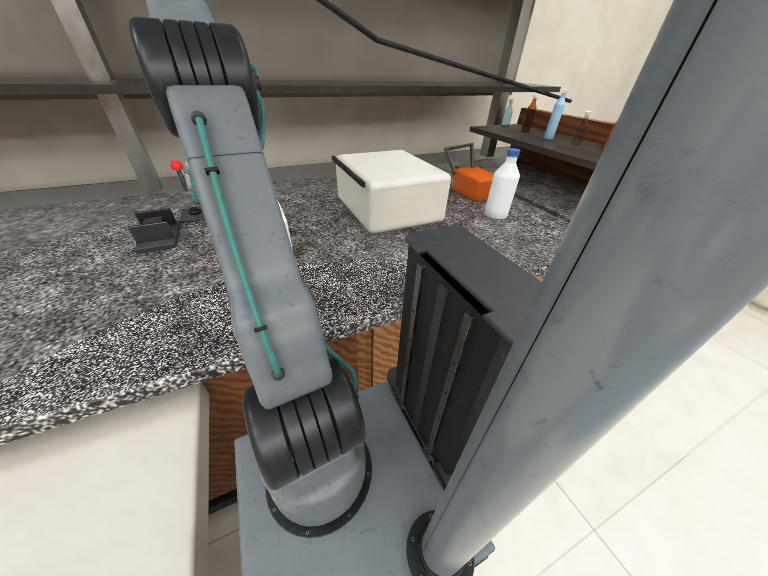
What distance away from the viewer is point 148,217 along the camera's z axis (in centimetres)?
114.3

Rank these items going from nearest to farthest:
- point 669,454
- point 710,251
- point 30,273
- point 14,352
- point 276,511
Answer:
point 710,251, point 276,511, point 14,352, point 30,273, point 669,454

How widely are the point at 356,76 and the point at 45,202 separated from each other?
195.2 centimetres

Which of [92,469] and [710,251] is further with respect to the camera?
[92,469]

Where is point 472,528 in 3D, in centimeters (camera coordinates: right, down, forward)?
(7.0, 18.9, 22.7)

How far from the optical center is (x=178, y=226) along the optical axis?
119.4cm

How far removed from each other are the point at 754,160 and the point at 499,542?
154.8cm

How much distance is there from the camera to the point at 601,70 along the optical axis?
2.800 meters

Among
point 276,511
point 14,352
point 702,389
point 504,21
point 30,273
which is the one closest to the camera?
point 276,511

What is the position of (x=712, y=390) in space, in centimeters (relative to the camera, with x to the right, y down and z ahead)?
(196.1, 61.2, 172.2)

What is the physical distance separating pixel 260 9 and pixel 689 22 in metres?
1.962

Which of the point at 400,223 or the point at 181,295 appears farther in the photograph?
the point at 400,223

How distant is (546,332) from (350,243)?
1088 millimetres

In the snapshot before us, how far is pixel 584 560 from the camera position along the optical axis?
1.111 metres

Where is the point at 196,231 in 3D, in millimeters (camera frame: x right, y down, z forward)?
(-781, -235, 1201)

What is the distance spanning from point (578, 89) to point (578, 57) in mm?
288

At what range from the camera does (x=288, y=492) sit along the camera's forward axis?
335mm

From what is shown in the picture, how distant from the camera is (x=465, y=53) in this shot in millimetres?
1899

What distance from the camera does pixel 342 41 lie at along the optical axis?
159.2cm

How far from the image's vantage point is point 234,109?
11.22 inches

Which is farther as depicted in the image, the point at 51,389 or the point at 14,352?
the point at 14,352

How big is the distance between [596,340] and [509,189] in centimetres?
137.0

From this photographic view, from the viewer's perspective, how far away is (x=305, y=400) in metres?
0.309
